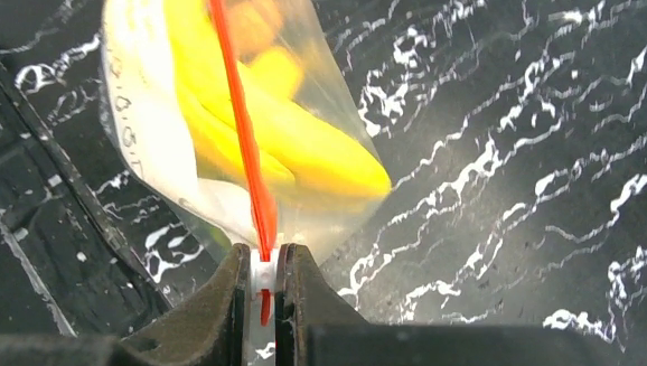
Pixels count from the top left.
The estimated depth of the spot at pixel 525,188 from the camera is 47 cm.
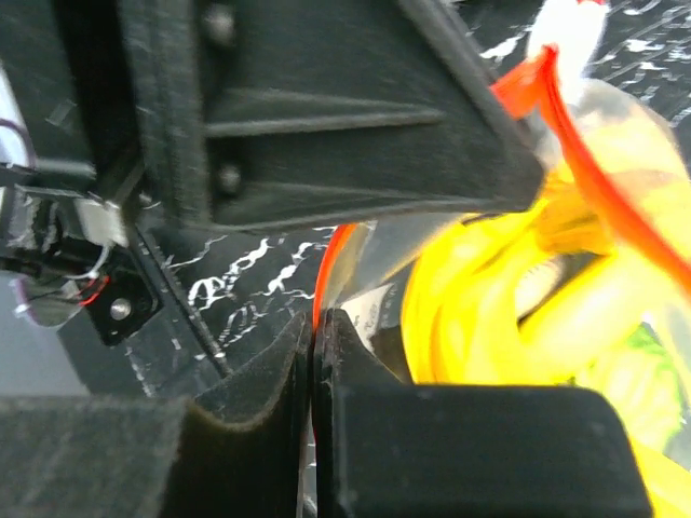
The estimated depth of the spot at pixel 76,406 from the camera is 3 cm.
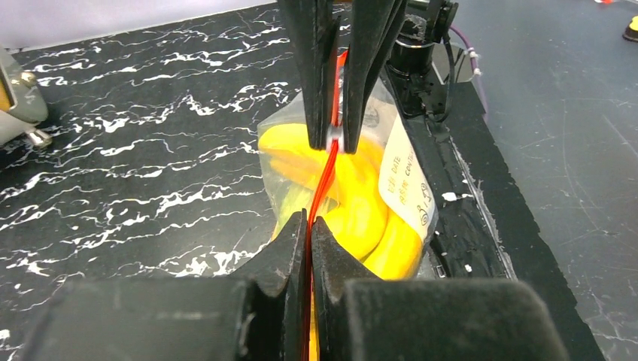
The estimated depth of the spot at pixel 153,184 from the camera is 46 cm.
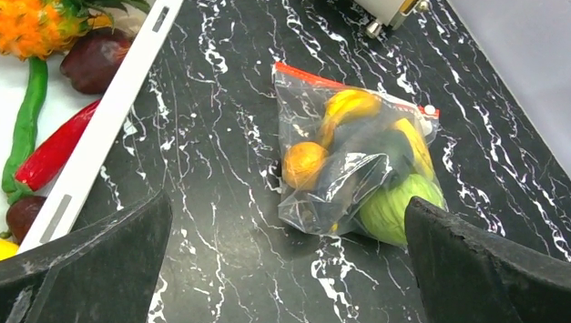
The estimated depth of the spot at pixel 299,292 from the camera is 46 cm.
